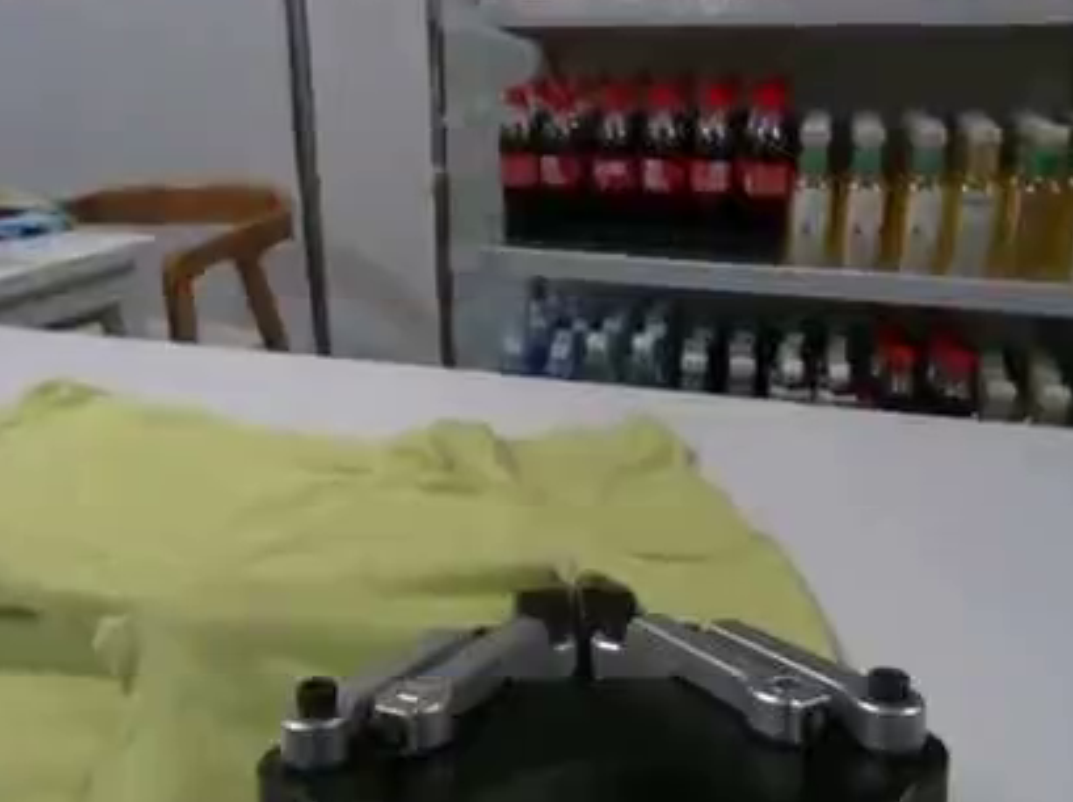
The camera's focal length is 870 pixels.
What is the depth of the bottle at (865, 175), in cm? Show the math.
Physical size ≈ 20.9 cm
Endpoints: (853, 268), (873, 115)
Apparent size = sqrt((873 - 853)^2 + (268 - 115)^2) = 154 px
Depth = focal length * physical size / apparent size = 870 * 20.9 / 154 = 118.1 cm
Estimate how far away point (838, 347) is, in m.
1.371
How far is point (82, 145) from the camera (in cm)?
223.8
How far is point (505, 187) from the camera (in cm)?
134.5
